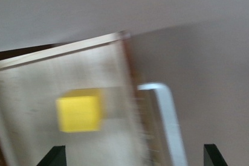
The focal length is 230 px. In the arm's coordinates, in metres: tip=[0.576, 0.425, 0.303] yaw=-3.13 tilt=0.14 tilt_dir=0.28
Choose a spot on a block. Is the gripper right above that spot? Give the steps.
Block: pixel (79, 110)
Where the gripper would land: (158, 87)
Gap right in the picture ≈ -0.095 m
Gap up in the picture ≈ -0.017 m
Picture right, in the arm's axes = (cos(yaw), sin(yaw)) = (cos(-3.13), sin(-3.13)) = (-1.000, -0.012)
Picture up, in the arm's axes = (-sin(yaw), cos(yaw)) = (0.012, -1.000)
Move = gap right × picture right + gap up × picture up = -0.095 × (-1.000, -0.012) + (-0.017) × (0.012, -1.000) = (0.095, 0.018) m
Target = tip + move = (0.576, 0.425) + (0.095, 0.018) = (0.671, 0.443) m
Distance to move = √(0.095² + 0.018²) = 0.097 m
Lined up (within 0.02 m)? 0.097 ≥ 0.02, so no
